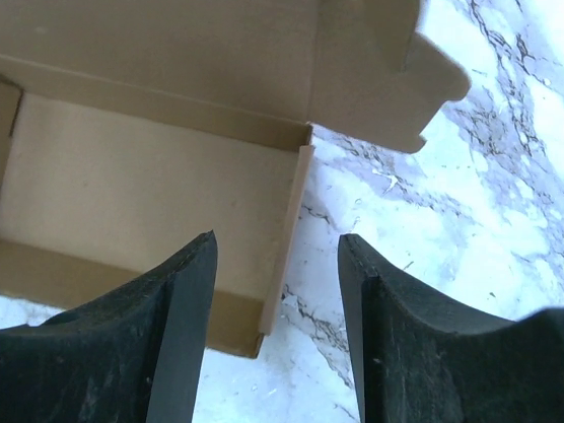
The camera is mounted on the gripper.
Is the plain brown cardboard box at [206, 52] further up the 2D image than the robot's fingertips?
yep
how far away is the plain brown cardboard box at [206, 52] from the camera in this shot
roughly 13.8 cm
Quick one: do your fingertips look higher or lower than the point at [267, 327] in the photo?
higher
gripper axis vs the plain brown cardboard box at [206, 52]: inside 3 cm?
nope
